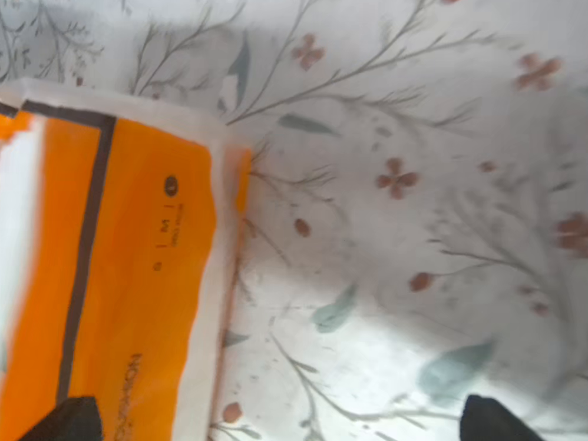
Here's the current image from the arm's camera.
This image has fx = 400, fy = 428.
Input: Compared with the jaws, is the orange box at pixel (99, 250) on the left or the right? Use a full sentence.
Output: Relative to the end effector, the orange box at pixel (99, 250) falls on the left.
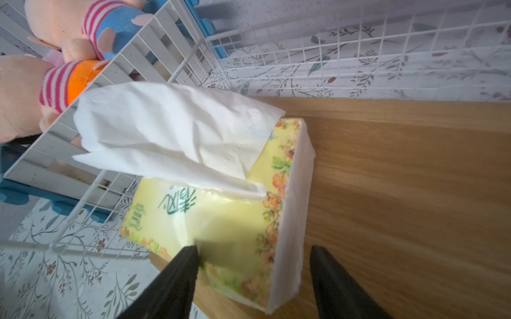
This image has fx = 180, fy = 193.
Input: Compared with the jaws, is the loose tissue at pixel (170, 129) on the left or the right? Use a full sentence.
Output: Relative to the end effector, the loose tissue at pixel (170, 129) falls on the left.
